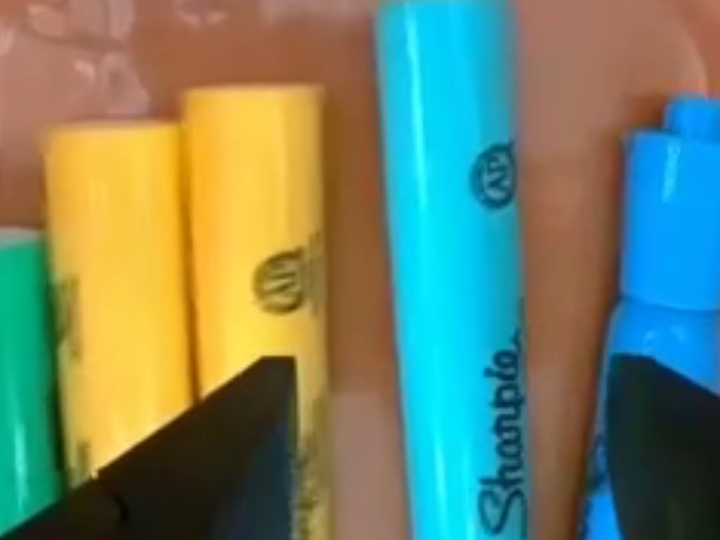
> What's the as-the-crow-flies distance from the surface at 442,250 to the surface at 26,486 (centimeters)? Leave out the unit.
6.3
> depth of the surface at 393,461
Give it in centimeters. Leave out the unit.
14.7
> What depth would a depth sensor at the camera report for the surface at 525,44 (centimeters)? Leave out the unit.
13.9
> Checking: how far is the surface at 173,16 from my camera right now (centimeters)? Leave out the unit.
13.7
> Straight-line distance, the surface at 525,44 to the surface at 59,240 (centimeters)? Leave out the unit.
6.9
